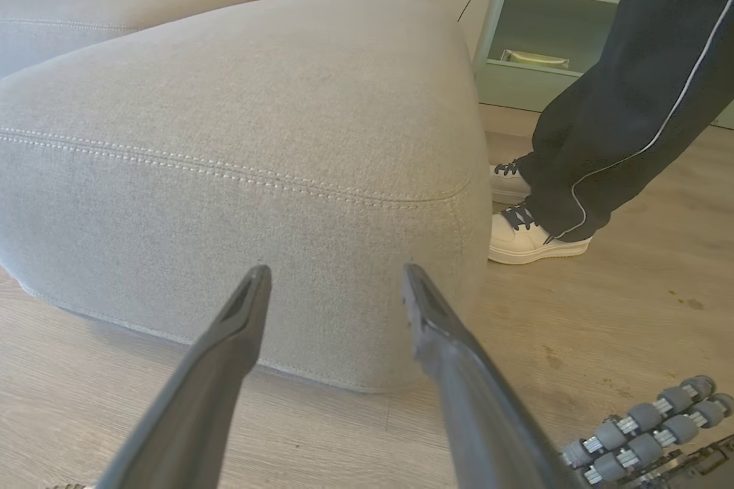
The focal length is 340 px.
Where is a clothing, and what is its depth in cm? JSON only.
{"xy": [688, 49], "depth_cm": 38.5}
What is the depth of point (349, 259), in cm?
25.2
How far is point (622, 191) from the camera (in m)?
0.566
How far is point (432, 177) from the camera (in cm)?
25.7
